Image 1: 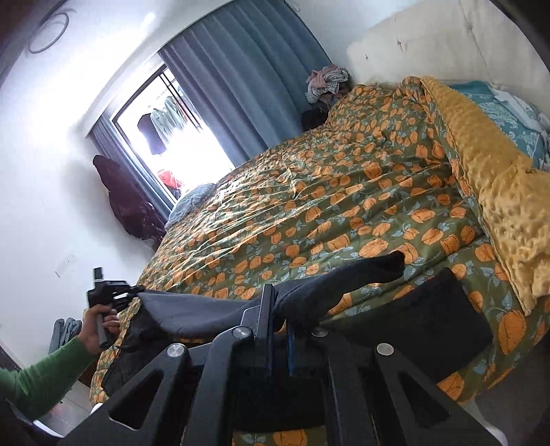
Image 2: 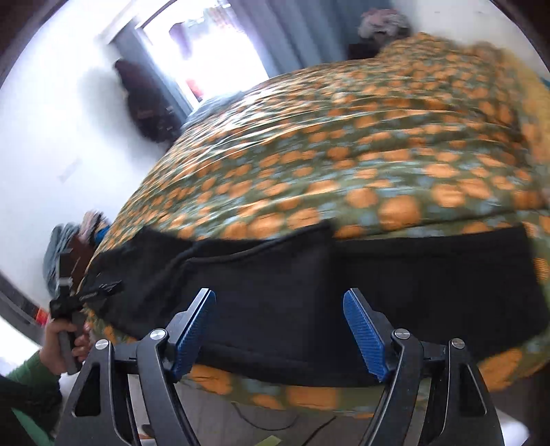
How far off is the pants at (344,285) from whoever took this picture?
20 cm from the camera.
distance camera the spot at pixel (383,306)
It's roughly 17 cm from the lens.
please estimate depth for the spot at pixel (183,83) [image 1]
Estimated at 182 cm.
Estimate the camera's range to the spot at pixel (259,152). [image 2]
48 cm from the camera.
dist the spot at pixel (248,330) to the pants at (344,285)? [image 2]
Around 11 cm, point to point.
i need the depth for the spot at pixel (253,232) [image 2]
The depth is 31 cm.
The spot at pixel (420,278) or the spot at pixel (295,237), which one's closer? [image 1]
The closer one is the spot at pixel (420,278).
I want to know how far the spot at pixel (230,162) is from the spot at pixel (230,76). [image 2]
Straight line: 275 cm.
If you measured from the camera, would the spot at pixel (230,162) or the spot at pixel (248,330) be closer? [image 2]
It looks like the spot at pixel (248,330) is nearer.
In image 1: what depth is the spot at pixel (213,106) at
206 cm or so.
